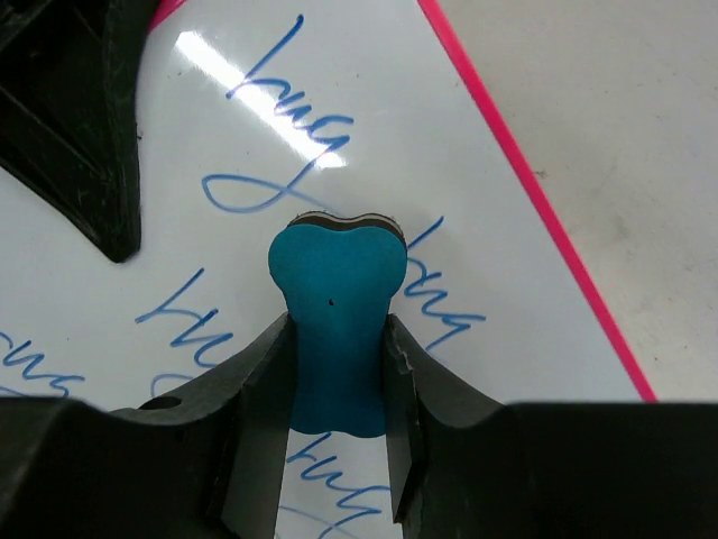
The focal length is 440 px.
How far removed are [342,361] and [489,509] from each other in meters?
0.099

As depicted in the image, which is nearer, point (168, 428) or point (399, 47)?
point (168, 428)

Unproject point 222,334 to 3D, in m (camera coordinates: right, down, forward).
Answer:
(-0.063, 0.026, 0.201)

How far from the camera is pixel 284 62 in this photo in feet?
0.542

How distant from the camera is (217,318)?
0.199 m

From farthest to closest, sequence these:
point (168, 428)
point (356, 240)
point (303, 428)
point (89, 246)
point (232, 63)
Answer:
point (89, 246) → point (232, 63) → point (303, 428) → point (356, 240) → point (168, 428)

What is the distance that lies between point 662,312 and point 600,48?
0.175m

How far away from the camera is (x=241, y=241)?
0.189 metres

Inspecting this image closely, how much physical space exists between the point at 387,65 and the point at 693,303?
230 mm

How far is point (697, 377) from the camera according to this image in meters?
0.253

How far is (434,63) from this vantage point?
0.168 meters

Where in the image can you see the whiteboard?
(448,203)

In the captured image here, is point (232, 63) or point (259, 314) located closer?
point (232, 63)

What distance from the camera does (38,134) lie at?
0.167m

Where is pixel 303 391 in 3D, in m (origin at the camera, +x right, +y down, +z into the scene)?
(-0.018, 0.036, 0.139)

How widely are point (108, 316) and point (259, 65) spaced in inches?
4.98

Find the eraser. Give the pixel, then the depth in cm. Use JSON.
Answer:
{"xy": [338, 281], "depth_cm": 12.5}

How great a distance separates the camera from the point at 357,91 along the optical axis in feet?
0.555

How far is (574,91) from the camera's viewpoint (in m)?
0.286
